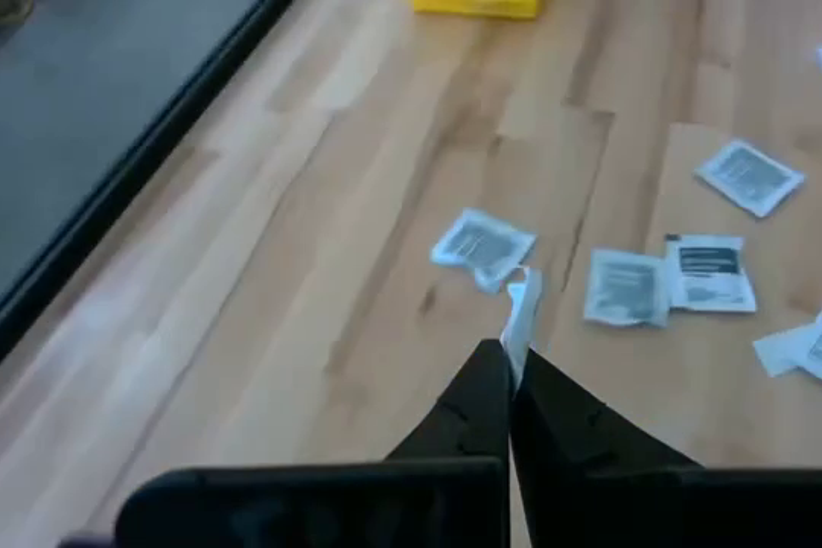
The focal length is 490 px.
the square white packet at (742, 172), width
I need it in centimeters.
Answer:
Roughly 5.3 centimetres
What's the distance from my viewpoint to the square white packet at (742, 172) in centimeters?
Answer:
Roughly 35.0 centimetres
